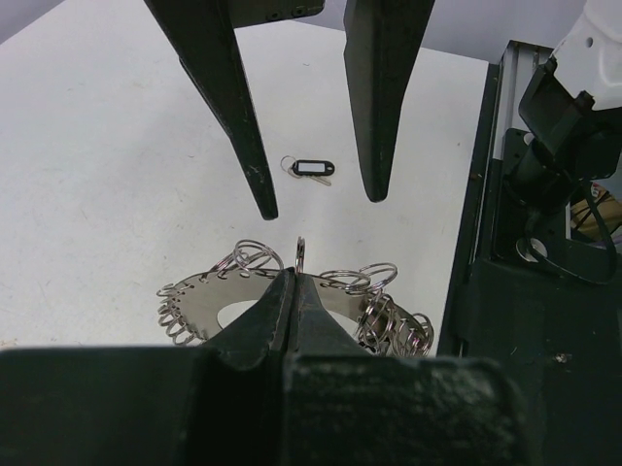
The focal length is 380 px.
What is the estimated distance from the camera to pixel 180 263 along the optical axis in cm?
37.0

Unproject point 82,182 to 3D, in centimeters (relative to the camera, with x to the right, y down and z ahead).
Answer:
(-25.4, -6.2, 42.4)

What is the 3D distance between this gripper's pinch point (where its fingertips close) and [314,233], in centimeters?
24.3

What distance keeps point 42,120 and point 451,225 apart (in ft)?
1.677

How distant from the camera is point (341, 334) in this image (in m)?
0.087

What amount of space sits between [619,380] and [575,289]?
8.2 cm

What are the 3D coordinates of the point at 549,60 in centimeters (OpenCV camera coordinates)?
(19.8, -14.5, 31.0)

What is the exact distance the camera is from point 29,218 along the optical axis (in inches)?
15.59

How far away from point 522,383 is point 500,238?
0.141 metres

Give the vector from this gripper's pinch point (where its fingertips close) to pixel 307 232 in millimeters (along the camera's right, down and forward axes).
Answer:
(4, -22, 243)

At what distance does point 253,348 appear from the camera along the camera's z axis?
0.077 meters

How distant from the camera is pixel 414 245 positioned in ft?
1.268

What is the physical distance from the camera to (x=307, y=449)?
29mm

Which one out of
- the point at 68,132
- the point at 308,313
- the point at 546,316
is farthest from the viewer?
the point at 68,132

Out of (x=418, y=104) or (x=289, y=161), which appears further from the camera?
(x=418, y=104)

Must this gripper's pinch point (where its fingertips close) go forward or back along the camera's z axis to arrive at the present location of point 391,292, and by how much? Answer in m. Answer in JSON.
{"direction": "forward", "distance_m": 0.208}

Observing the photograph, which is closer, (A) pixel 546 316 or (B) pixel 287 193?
(A) pixel 546 316

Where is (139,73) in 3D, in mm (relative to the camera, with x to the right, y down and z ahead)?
(-239, -231, 533)

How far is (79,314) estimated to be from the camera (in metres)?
0.341

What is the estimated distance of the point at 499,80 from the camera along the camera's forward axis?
0.553 meters

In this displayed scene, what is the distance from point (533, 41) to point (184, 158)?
539 millimetres

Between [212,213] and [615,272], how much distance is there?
0.403 metres

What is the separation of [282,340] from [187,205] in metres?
0.353

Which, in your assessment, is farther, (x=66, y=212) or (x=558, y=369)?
(x=66, y=212)

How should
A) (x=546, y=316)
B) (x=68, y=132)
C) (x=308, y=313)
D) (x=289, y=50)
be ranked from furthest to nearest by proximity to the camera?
(x=289, y=50)
(x=68, y=132)
(x=546, y=316)
(x=308, y=313)

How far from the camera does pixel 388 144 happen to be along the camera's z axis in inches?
5.08

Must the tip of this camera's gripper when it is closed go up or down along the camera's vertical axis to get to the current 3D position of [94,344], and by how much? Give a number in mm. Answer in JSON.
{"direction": "down", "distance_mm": 75}
